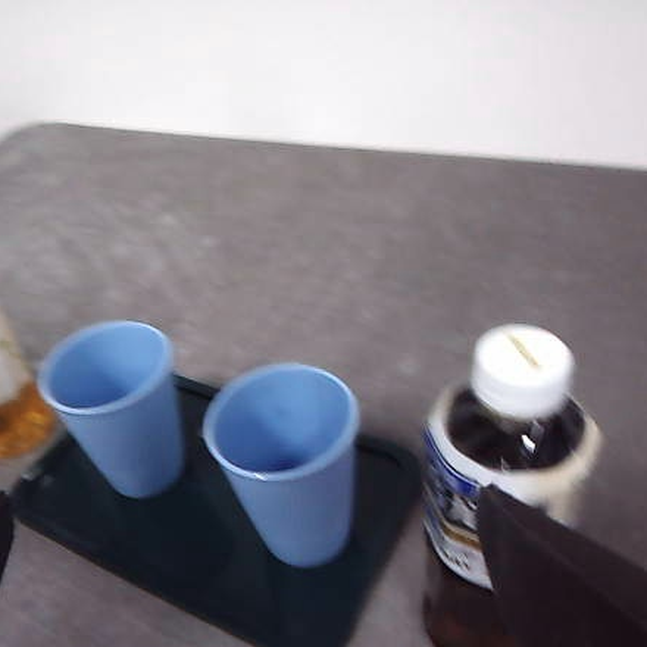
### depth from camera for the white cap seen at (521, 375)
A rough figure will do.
It's 24 cm away.

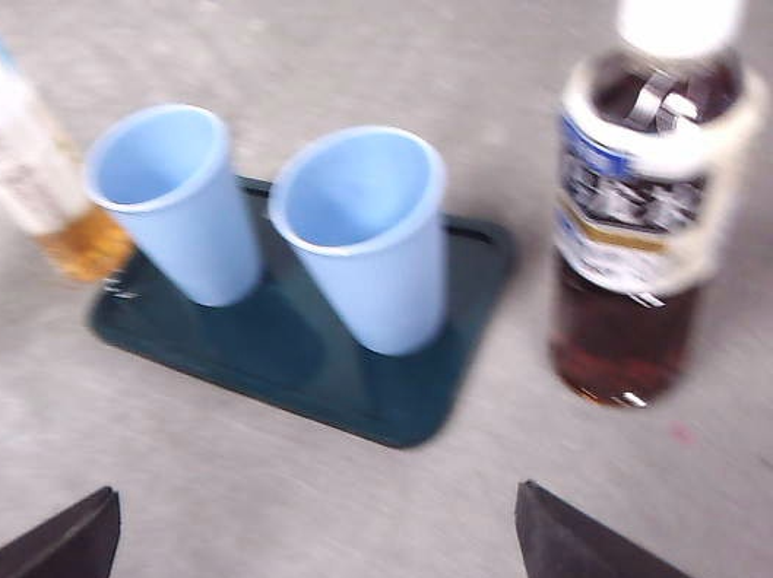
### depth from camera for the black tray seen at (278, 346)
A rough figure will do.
It's 41 cm away.

